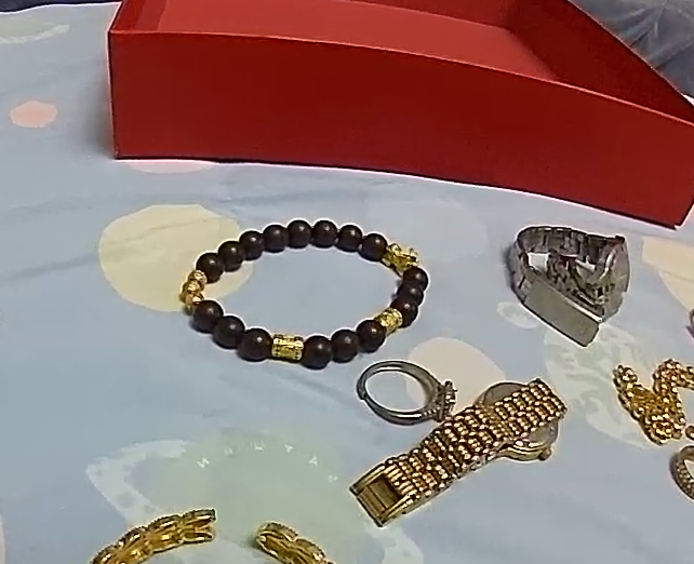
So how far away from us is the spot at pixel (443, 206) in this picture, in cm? I'd say 24.0 cm.
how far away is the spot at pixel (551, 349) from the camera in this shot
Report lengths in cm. Somewhere near 19.4 cm.
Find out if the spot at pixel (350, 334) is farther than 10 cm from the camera Yes.
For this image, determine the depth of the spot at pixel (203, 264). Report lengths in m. 0.188 m.
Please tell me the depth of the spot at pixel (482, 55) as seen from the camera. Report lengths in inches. Its depth is about 15.5 in.
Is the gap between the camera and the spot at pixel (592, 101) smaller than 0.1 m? No.
